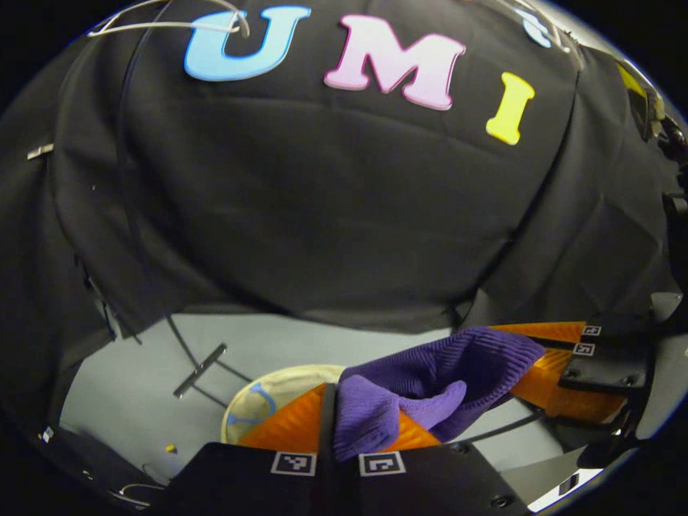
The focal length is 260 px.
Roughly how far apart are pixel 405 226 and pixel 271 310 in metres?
0.615

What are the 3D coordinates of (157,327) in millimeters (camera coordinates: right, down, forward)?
(-769, 319, 826)

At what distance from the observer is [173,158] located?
1.821 feet

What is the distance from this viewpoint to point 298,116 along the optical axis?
0.548 meters

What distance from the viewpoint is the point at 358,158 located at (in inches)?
25.57

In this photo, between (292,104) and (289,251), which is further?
(289,251)

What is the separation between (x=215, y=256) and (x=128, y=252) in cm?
35.9

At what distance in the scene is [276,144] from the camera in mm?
592

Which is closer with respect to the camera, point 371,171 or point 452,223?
point 371,171

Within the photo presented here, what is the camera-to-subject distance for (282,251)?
798 millimetres

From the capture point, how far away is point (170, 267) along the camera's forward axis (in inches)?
29.77

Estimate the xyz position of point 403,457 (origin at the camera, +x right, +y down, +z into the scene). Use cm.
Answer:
(2.0, 7.4, 5.9)

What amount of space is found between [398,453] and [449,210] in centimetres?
83.3

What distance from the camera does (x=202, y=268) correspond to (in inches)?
31.53

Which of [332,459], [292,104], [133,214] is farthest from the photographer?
[133,214]

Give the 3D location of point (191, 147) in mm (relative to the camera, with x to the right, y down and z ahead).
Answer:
(-408, -342, 549)

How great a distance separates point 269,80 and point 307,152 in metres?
0.250

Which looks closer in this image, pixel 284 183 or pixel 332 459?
pixel 332 459

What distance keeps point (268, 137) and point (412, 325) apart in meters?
0.934

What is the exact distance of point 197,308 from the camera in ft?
2.867

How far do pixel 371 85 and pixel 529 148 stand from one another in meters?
0.578

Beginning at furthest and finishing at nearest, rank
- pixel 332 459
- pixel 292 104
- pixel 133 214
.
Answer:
pixel 133 214
pixel 292 104
pixel 332 459

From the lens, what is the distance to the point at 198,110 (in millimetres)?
489
